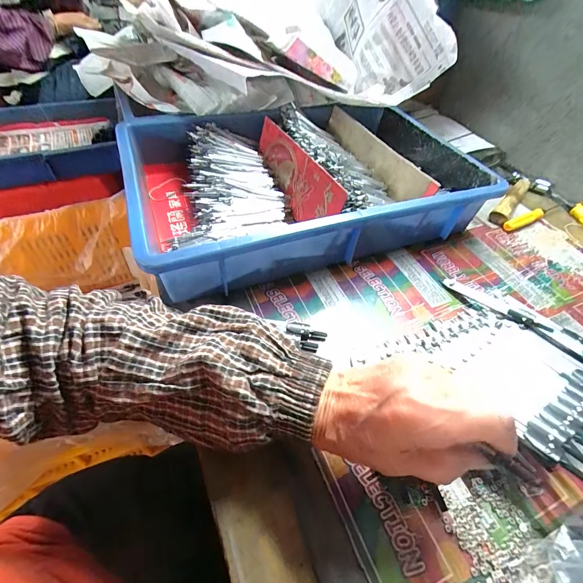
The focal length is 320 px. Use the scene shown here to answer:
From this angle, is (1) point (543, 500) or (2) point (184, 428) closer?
(2) point (184, 428)

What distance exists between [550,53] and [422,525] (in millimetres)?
650

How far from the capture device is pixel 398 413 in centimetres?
16.3

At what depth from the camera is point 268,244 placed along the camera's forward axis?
0.987 feet

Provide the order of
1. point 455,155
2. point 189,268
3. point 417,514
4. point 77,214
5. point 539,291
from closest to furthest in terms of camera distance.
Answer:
1. point 417,514
2. point 189,268
3. point 539,291
4. point 455,155
5. point 77,214

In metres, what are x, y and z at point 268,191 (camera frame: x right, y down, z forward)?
(-0.032, -0.137, 0.436)

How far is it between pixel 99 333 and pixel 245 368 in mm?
105

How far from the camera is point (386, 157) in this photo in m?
0.42

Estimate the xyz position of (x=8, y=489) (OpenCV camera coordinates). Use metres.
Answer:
(-0.429, 0.301, 0.482)

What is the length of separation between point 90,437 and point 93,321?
497 mm

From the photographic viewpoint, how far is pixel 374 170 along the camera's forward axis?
43.7 centimetres

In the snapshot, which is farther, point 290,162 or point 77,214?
point 77,214

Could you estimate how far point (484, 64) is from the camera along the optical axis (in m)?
0.56

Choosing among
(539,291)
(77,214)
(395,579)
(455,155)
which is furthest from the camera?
(77,214)

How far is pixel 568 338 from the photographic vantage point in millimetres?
308

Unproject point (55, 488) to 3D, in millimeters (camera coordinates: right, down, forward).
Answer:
(-265, 221, 357)

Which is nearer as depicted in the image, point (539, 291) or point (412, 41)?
point (539, 291)

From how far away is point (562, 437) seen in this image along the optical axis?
228 mm

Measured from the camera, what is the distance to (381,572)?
205mm

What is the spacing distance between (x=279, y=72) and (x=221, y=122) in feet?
0.34

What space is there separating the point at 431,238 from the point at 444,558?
344 mm

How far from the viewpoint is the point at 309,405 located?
0.633 feet

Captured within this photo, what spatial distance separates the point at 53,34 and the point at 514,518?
153.3 centimetres
